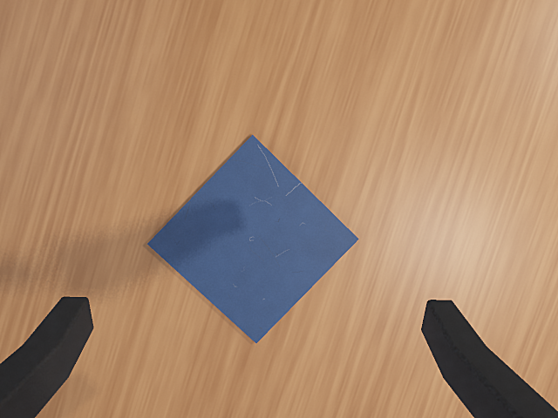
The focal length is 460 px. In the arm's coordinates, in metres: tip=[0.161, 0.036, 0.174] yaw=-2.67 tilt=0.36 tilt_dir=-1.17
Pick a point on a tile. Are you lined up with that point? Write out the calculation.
Tile: pixel (253, 239)
Spot straight below the gripper: (255, 251)
Error right in the image ≈ 0.000 m
Error up in the image ≈ 0.006 m
Image right, in the arm's axes = (cos(yaw), sin(yaw)) = (cos(-2.67), sin(-2.67)) = (-0.891, -0.454)
Image up, in the arm's axes = (-sin(yaw), cos(yaw)) = (0.454, -0.891)
Move = error right × image right + error up × image up = 0.000 × (-0.891, -0.454) + 0.006 × (0.454, -0.891) = (0.003, -0.005) m
New position = tip + move = (0.161, 0.036) + (0.003, -0.005) = (0.164, 0.031) m
Distance to move = √(0.003² + (-0.005)²) = 0.006 m
Lined up (within 0.02 m)? 0.006 < 0.02, so yes
